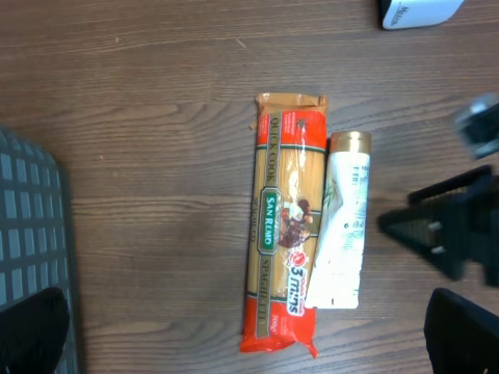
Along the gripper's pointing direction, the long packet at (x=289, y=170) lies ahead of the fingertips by 12 in.
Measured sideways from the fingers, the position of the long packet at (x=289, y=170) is 2 in to the right.
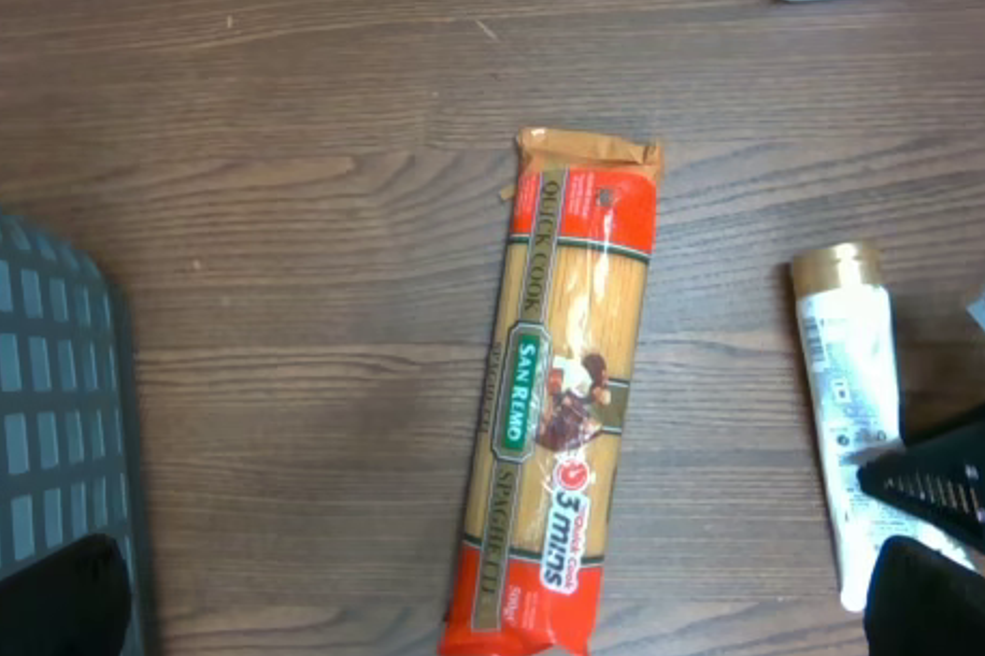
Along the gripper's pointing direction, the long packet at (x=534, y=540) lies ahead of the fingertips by 9 in.
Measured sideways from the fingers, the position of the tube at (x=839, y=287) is 8 in to the right.
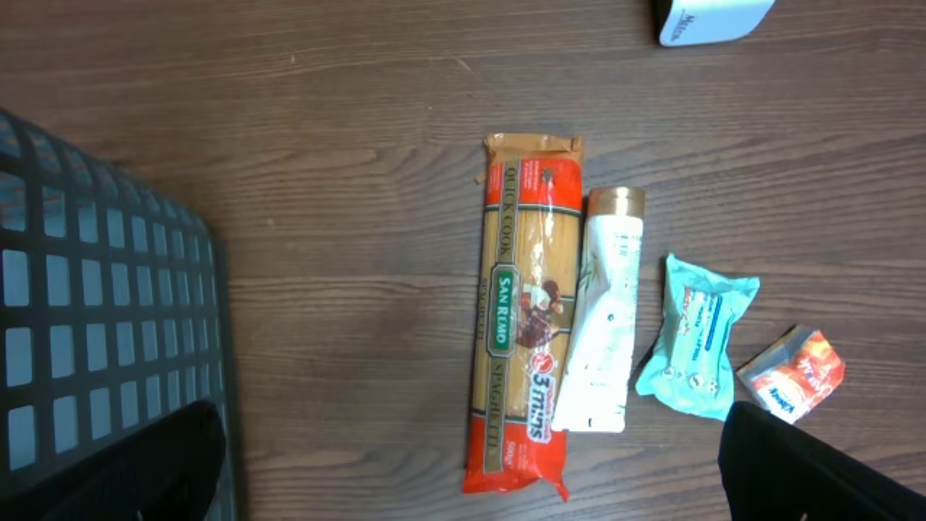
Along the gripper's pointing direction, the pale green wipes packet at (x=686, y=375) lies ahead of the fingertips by 10 in.
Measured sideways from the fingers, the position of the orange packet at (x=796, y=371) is 11 in to the right.
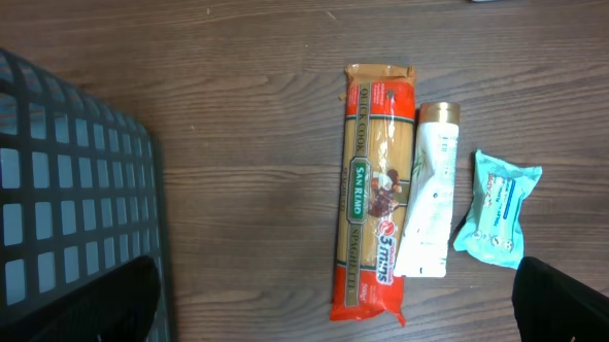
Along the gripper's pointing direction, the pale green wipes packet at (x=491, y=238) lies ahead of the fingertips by 10 in.
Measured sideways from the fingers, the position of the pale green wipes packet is 7 in to the right.
